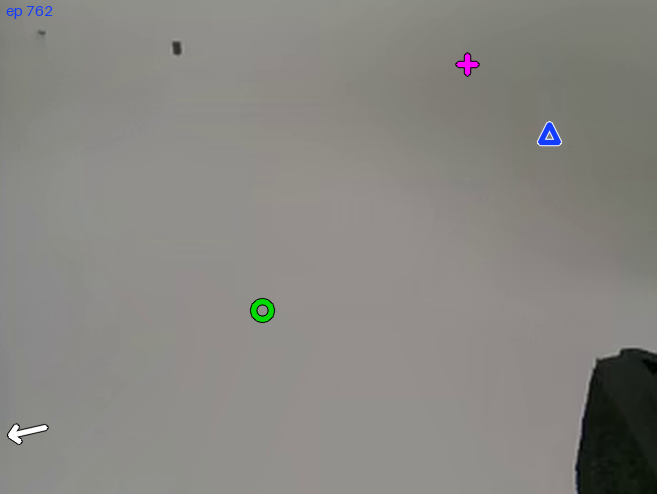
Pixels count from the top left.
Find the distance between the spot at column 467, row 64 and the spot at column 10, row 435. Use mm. 257
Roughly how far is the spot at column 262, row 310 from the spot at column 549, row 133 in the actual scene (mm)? 157
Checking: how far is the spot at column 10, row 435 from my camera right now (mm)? 346
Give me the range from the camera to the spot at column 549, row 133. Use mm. 414
